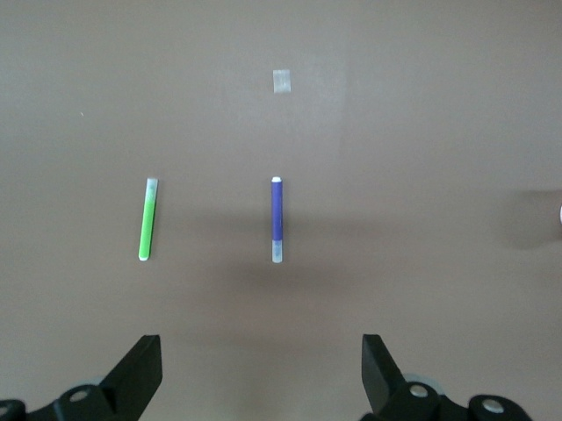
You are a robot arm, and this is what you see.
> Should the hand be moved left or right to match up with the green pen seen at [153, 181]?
Left.
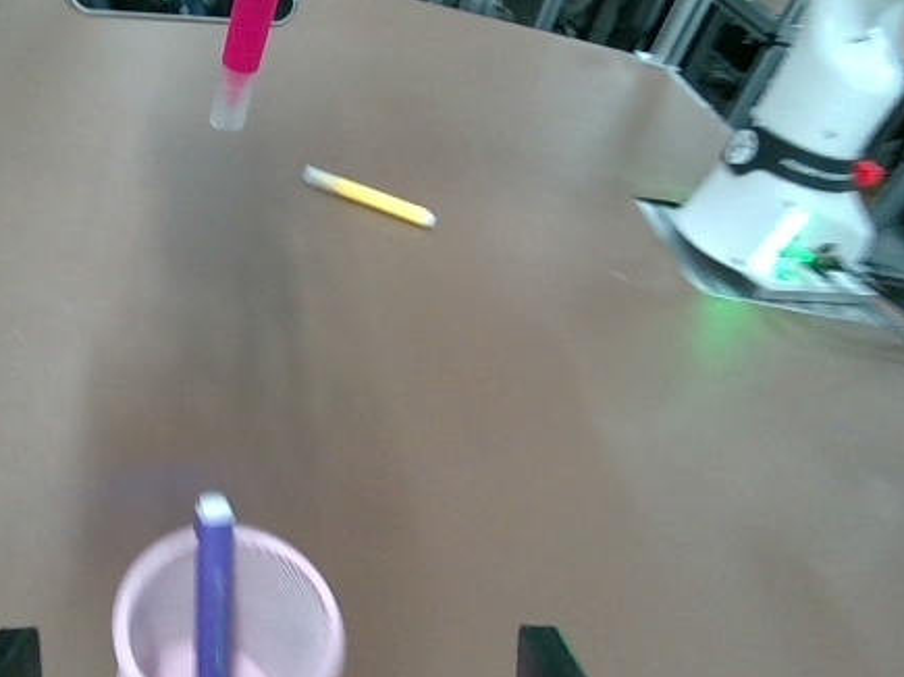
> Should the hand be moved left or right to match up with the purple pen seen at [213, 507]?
Left.
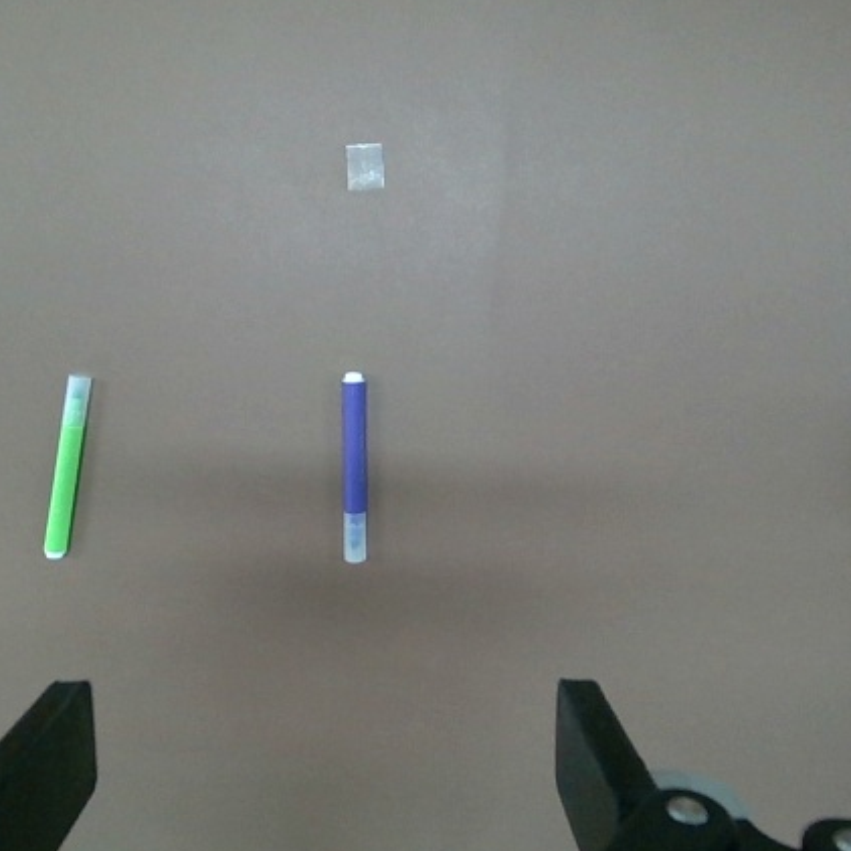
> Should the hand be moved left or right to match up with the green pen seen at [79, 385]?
Left.
